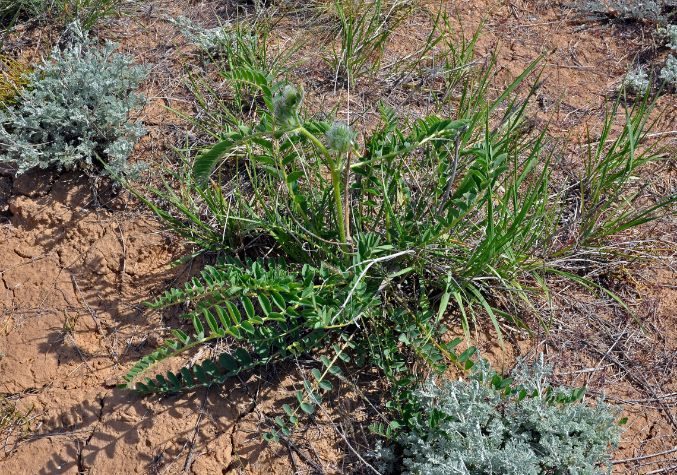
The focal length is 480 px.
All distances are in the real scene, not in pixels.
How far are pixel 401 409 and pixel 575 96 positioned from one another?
216 cm

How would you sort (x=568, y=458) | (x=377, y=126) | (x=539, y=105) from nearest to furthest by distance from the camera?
(x=568, y=458), (x=377, y=126), (x=539, y=105)

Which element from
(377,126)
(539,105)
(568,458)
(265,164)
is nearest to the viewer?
(568,458)

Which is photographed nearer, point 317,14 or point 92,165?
point 92,165

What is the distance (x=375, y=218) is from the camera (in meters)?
2.16

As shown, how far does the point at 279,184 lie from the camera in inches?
89.7

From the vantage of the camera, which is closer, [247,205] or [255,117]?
[247,205]

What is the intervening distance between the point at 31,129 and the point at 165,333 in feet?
4.28

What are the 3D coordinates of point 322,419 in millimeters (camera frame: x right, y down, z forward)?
(-61, 679, 1785)

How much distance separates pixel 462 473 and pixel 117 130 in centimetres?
213

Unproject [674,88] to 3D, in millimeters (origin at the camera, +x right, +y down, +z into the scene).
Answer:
(1934, -860, 2754)

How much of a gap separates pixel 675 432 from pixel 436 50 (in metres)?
2.32

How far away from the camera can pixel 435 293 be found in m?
2.04

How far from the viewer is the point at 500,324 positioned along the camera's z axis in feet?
6.63

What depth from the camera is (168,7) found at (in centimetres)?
308

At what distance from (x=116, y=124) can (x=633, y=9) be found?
3162 millimetres

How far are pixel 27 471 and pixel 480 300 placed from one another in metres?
1.80

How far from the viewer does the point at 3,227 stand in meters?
2.26

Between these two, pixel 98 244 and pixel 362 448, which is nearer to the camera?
pixel 362 448

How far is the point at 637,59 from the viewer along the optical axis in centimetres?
293

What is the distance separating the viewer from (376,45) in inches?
108

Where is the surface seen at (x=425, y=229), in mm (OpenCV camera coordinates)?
(341, -31, 1876)

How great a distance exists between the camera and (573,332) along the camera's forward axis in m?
2.02
